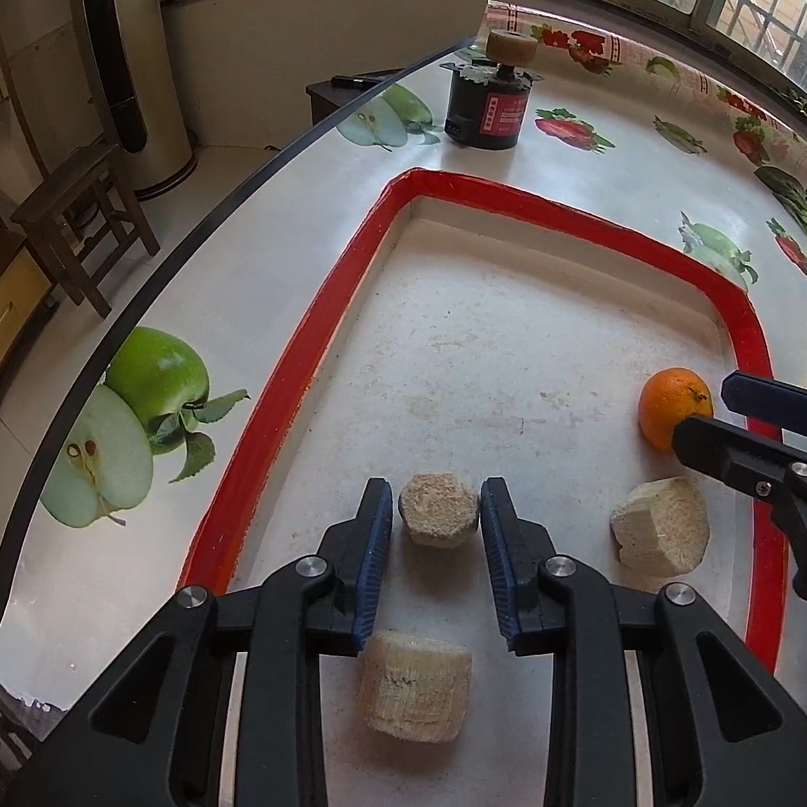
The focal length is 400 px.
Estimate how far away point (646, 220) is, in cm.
24.0
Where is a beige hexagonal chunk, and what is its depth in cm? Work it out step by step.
Location: (437, 510)
Edges: (438, 472), (438, 547)
Size in pixels = 547 − 472 = 75 px
Actual size ≈ 2.3 cm
Depth = focal length × actual size ÷ size in pixels = 400 × 2.3 ÷ 75 = 12.3 cm
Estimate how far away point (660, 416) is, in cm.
13.9
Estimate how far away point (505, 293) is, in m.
0.184
